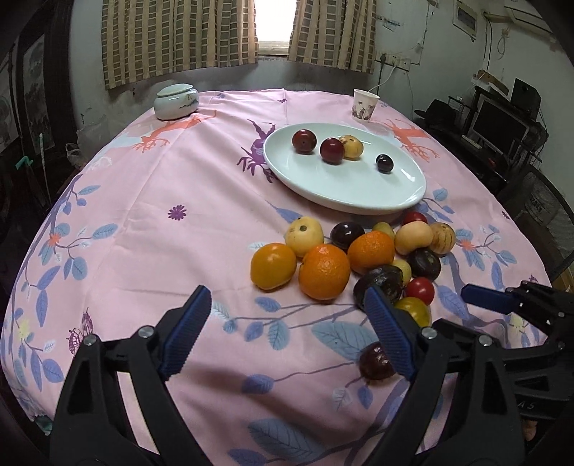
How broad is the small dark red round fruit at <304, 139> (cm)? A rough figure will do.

4 centimetres

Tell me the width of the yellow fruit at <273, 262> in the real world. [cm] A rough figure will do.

4 centimetres

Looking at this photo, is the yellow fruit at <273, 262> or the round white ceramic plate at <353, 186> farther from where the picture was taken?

the round white ceramic plate

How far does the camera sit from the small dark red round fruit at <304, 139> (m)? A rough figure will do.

0.33 metres

